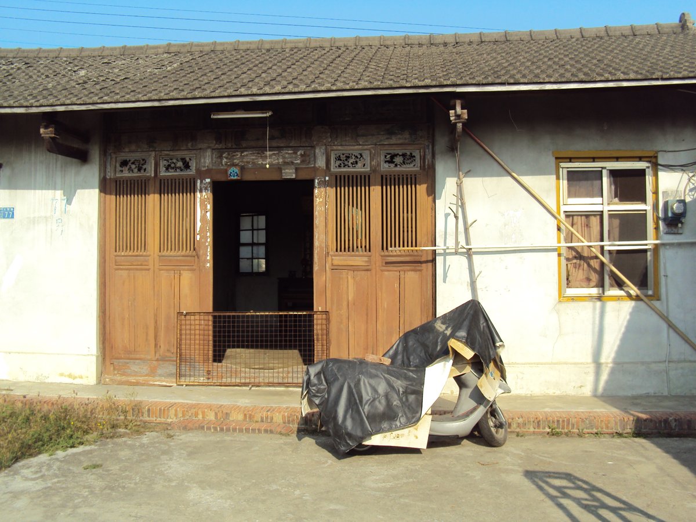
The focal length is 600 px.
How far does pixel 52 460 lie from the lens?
19.6ft

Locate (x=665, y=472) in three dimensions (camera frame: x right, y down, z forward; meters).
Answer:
(3.01, 2.01, 5.65)

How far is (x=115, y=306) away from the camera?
9227 millimetres

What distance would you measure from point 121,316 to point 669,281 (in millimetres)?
7972

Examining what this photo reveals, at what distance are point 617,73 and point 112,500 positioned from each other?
24.2 feet

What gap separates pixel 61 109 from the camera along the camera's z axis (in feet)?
27.0

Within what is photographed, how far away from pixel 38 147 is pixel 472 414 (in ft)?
25.3

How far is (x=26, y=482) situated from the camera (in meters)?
5.37

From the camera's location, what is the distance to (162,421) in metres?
7.40

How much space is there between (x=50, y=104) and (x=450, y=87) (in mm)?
5447

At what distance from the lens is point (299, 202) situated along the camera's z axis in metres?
14.2

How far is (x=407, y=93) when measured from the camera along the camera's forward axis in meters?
7.66

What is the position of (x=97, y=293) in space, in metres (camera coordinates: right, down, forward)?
(-3.84, 0.49, 9.11)

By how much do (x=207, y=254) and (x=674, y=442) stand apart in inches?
259

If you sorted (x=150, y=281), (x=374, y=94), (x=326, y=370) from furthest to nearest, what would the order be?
(x=150, y=281) → (x=374, y=94) → (x=326, y=370)

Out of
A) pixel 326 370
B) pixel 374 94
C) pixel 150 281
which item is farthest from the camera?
pixel 150 281

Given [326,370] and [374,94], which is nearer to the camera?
[326,370]

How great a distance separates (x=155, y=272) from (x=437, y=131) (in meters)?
4.74

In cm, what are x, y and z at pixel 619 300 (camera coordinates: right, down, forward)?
(372, 54, 816)

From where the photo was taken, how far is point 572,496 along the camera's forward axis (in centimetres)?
506

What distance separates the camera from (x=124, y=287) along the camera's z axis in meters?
9.20

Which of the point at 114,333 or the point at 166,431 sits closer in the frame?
the point at 166,431

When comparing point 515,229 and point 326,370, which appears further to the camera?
point 515,229
